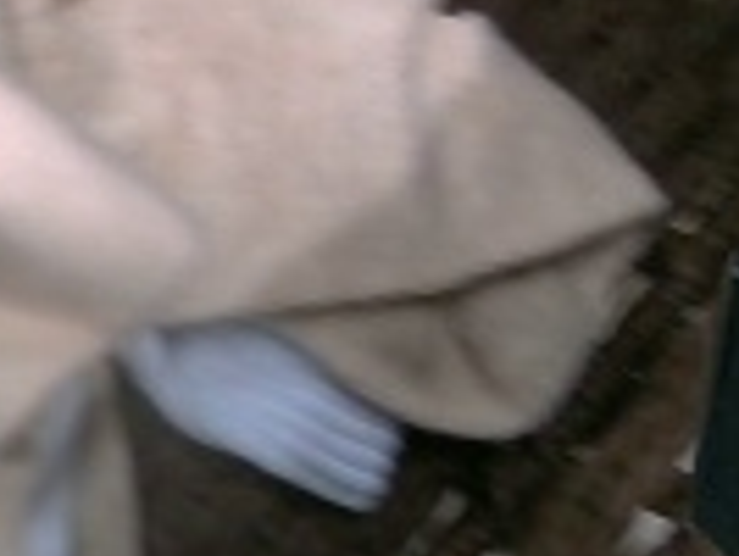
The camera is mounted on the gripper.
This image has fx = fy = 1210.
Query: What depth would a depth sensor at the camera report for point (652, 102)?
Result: Approx. 22.4 centimeters
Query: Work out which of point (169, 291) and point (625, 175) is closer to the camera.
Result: Point (169, 291)
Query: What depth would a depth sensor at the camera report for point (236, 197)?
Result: Approx. 18.0 centimeters
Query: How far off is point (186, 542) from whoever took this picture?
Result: Approx. 18.9 centimeters
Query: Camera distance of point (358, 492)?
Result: Approx. 19.0 centimeters
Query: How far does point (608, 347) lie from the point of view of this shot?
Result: Approx. 21.1 centimeters
